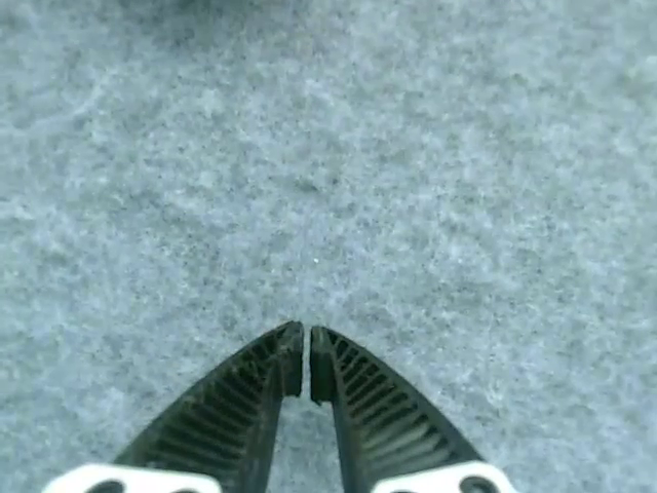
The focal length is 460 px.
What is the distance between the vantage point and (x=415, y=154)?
144 mm

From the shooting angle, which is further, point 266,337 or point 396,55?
point 396,55

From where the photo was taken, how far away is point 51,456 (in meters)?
0.13

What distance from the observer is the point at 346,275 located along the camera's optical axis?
13.9 centimetres

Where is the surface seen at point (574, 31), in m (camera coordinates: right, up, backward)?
(0.076, 0.070, -0.151)

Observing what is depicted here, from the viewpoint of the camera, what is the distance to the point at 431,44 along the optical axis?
0.492ft

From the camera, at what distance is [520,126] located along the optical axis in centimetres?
14.6

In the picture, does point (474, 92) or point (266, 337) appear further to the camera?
point (474, 92)

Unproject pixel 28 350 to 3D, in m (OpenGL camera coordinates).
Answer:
(-0.092, -0.030, -0.136)

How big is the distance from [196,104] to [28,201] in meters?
0.06

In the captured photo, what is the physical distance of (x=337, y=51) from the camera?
150mm

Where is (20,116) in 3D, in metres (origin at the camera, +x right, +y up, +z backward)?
(-0.101, 0.041, -0.146)

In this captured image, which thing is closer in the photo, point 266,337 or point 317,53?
point 266,337

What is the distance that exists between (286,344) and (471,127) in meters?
0.09

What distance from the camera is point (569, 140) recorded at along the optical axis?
145 mm

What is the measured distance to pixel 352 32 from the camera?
0.15m

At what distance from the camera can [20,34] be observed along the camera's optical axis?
15.1cm

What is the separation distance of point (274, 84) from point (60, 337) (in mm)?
100

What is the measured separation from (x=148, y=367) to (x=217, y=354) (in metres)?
0.02

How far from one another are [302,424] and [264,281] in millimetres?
43

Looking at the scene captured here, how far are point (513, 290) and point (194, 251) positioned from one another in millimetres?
97
